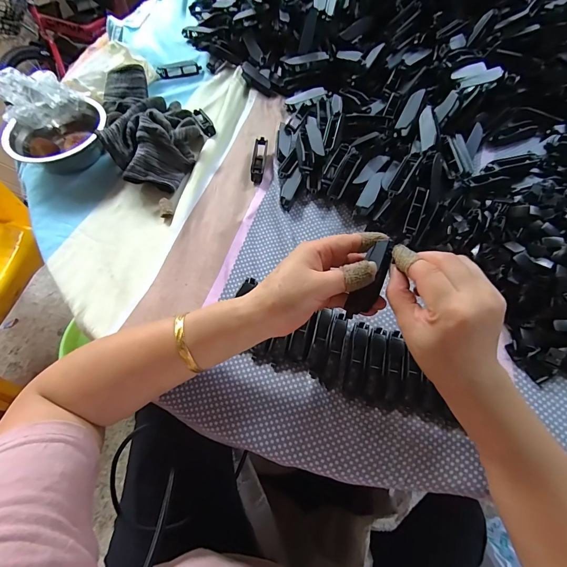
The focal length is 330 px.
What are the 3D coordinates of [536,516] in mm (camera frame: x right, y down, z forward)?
(190, 175, 245)

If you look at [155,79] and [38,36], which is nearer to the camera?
[155,79]

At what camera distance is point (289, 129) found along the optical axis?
0.486 meters

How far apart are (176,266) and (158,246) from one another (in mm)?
46

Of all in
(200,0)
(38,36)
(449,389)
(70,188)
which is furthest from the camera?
(38,36)

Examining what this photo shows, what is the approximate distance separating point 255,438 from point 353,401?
9.9cm

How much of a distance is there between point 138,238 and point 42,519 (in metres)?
0.300

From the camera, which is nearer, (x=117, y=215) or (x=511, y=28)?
(x=117, y=215)

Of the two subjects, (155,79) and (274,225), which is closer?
(274,225)

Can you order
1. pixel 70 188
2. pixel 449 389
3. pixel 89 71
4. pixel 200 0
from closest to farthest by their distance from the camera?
pixel 449 389
pixel 70 188
pixel 89 71
pixel 200 0

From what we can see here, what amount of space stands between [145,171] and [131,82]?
0.667 feet

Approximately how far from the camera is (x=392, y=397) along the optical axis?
31.4 centimetres

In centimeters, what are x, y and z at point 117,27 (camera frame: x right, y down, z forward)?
(-31.8, -48.9, 62.4)

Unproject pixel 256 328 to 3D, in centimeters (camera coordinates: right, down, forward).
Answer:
(-2.2, 3.7, 26.5)

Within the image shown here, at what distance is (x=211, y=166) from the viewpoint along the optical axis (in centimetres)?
46.8

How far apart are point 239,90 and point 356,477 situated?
1.867 ft

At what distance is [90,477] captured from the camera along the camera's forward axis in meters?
0.247

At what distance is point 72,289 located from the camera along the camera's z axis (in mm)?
383

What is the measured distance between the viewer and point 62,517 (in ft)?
0.693

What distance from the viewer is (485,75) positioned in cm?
45.0

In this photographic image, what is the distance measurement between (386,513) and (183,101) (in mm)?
712

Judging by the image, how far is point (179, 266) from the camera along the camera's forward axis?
0.390 m

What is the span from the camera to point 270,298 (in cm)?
25.3
